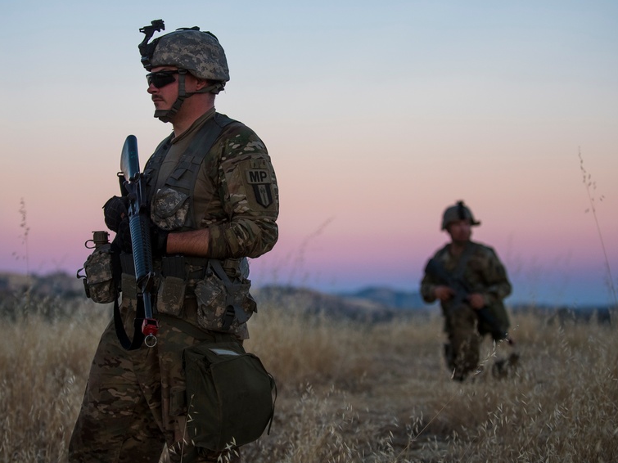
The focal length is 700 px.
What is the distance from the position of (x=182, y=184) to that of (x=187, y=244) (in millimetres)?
289

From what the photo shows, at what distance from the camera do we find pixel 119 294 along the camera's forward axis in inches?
134

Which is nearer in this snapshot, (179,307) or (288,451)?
(179,307)

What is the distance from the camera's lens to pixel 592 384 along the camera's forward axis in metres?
4.39

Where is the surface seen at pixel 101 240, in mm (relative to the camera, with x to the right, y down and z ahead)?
(-1036, 43, 3462)

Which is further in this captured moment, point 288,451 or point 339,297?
point 339,297

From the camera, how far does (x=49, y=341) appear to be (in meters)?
6.42

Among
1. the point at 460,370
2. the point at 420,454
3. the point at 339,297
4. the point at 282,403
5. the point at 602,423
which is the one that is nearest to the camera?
the point at 602,423

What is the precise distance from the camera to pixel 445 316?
8.16 metres

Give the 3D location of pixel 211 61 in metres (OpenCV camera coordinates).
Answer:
(-0.48, -0.84, 3.43)

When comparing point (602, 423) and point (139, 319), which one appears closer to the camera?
point (139, 319)

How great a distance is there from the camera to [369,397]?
23.3 feet

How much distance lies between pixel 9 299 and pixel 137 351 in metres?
8.57

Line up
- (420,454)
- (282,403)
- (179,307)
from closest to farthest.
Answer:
(179,307) → (420,454) → (282,403)

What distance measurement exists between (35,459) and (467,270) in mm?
5569

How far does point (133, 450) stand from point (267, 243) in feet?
3.95

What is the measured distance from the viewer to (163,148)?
11.7 ft

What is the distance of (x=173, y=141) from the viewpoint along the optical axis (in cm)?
349

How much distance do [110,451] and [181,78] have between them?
181 cm

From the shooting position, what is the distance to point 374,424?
18.2 ft

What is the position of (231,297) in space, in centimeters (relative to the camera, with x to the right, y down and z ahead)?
(-35, 30, 317)

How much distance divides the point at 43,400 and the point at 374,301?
2098cm

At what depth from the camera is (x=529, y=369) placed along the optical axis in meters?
6.97
